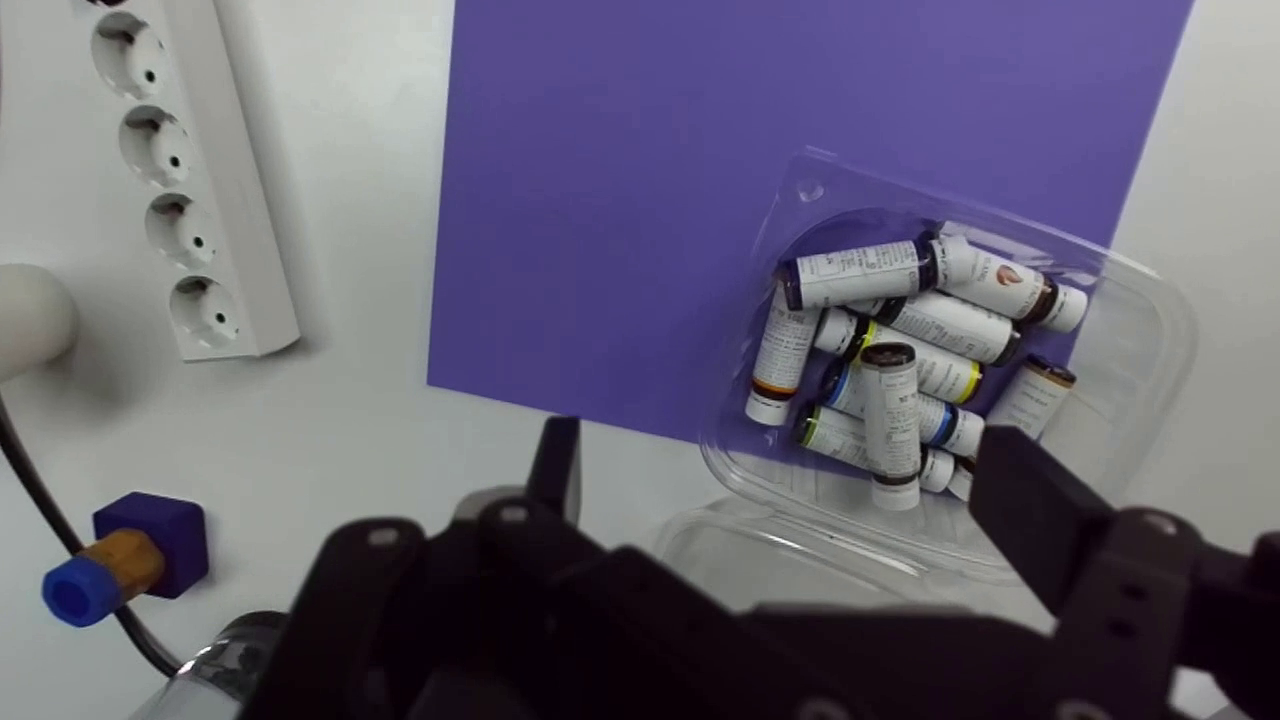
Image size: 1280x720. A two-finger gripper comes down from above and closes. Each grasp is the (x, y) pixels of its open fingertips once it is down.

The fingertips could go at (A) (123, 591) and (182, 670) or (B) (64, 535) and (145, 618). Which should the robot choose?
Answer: B

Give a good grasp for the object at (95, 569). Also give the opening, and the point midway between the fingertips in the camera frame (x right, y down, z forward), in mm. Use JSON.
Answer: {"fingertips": [[81, 530], [150, 608]], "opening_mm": 61, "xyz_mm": [-317, 124, 442]}

